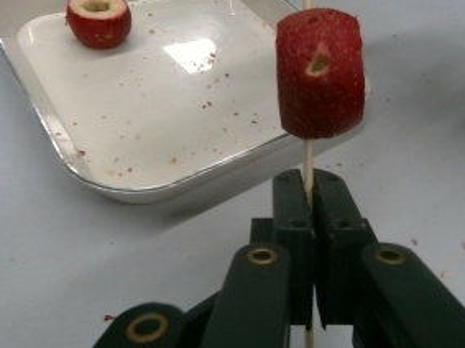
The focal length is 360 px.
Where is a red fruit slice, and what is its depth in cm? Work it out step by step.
Position in the image: (319, 40)
Edge pixels: (318, 8), (323, 136)
Size in the image = sqrt((323 - 318)^2 + (136 - 8)^2) = 128 px
True size: about 2.8 cm
Depth = focal length * true size / size in the image = 360 * 2.8 / 128 = 7.9 cm
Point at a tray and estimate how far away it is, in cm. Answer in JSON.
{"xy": [155, 109], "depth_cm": 16.3}
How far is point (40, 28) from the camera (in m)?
0.18
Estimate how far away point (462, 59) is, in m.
0.26
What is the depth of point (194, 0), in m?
0.23
